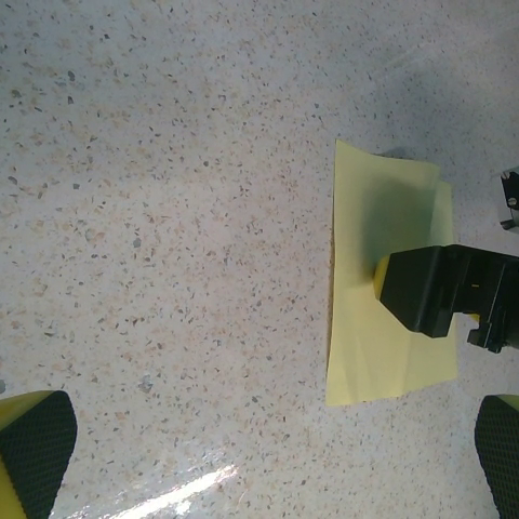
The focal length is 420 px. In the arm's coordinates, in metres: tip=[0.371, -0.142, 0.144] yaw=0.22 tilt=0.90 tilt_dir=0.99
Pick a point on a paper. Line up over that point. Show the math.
Paper: pixel (391, 202)
Spot straight below the gripper: (82, 354)
Gap right in the image ~ 0.249 m
Gap up in the image ~ 0.110 m
Image right, in the arm's axes = (cos(yaw), sin(yaw)) = (cos(0.22), sin(0.22)) = (0.976, 0.218)
Image up, in the arm's axes = (-sin(yaw), cos(yaw)) = (-0.218, 0.976)
Move = gap right * image right + gap up * image up = 0.249 * (0.976, 0.218) + 0.110 * (-0.218, 0.976) = (0.219, 0.162) m
Goal = tip + move = (0.371, -0.142) + (0.219, 0.162) = (0.590, 0.020) m
Length of the move = sqrt(0.219**2 + 0.162**2) = 0.272 m
Already lined up (within 0.02 m)? 0.272 >= 0.02, so no
